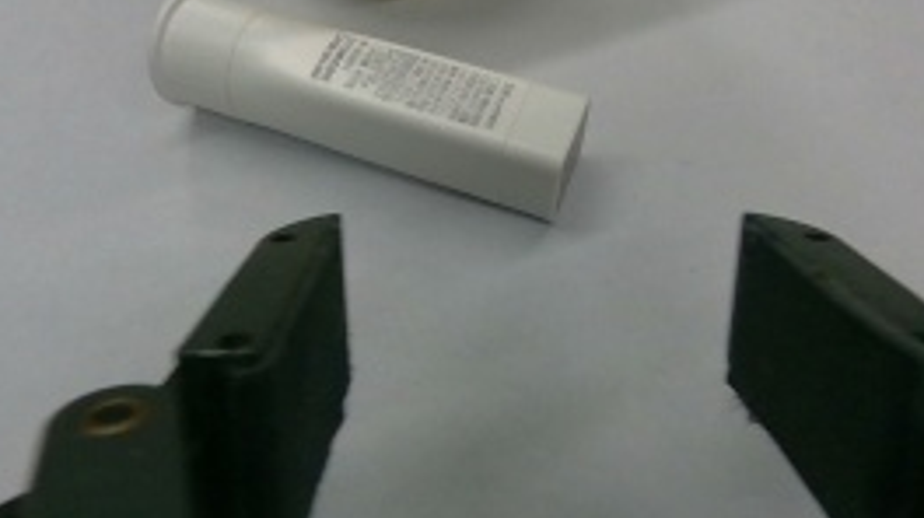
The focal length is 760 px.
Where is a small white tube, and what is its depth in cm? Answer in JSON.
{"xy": [477, 131], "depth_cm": 14.3}
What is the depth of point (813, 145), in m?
0.162
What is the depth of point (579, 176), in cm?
16.0
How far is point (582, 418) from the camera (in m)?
0.132
